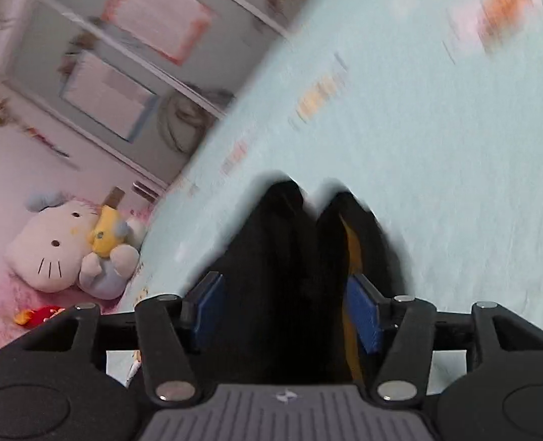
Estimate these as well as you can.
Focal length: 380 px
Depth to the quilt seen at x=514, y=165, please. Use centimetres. The camera is 15.4 cm from the quilt seen at x=514, y=165.
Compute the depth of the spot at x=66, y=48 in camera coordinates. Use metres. That's 2.023 m.
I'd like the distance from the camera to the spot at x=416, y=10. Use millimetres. Close to 347 mm.
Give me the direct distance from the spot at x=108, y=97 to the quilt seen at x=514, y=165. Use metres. approx 2.526 m
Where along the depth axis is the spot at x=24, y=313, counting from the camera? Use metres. It's roughly 1.182 m from the lens.
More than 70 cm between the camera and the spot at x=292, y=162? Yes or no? No.
